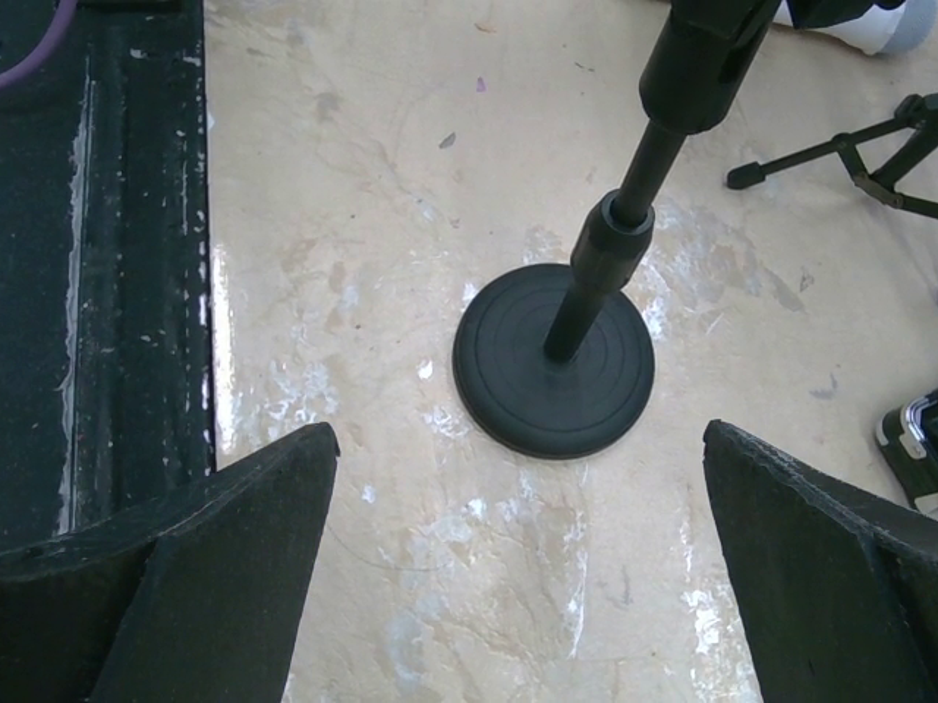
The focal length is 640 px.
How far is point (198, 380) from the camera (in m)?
0.321
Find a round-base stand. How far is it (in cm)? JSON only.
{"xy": [556, 409], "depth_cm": 33.0}
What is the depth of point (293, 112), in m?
0.385
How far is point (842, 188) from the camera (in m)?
0.422
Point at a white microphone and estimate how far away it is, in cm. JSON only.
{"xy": [888, 30], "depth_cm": 43.6}
